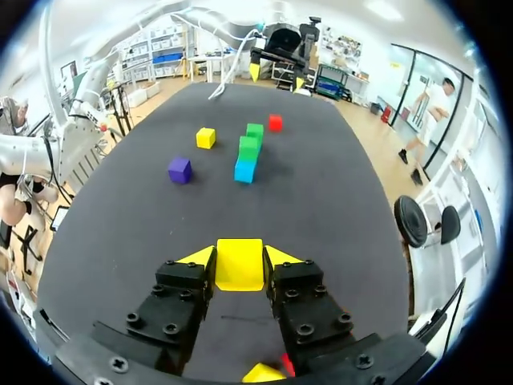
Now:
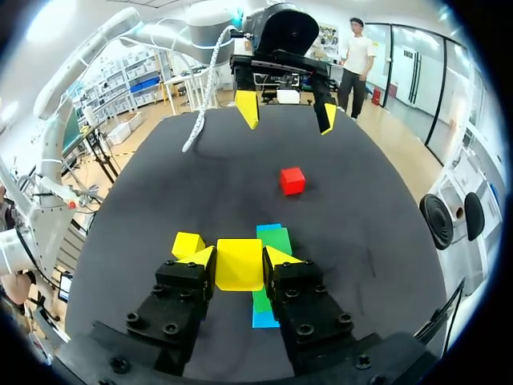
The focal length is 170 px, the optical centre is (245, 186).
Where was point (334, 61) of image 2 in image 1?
[353, 72]
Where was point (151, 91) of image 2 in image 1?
[172, 65]
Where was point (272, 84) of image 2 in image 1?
[286, 81]
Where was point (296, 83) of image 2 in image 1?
[311, 85]
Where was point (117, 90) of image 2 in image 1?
[139, 58]
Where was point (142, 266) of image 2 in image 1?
[168, 149]
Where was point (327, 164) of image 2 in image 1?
[302, 124]
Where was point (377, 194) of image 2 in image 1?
[335, 146]
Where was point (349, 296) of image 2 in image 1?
[300, 183]
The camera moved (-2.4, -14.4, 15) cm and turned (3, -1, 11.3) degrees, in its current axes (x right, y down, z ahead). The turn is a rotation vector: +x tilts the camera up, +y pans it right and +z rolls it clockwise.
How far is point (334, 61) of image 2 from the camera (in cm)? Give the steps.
Match in image 1: (353, 72)
Lens distortion: too large to triangulate
Estimated depth ≈ 296.0 cm
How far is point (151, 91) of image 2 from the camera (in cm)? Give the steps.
Match in image 1: (172, 65)
Lens distortion: too large to triangulate
Estimated depth ≈ 338.1 cm
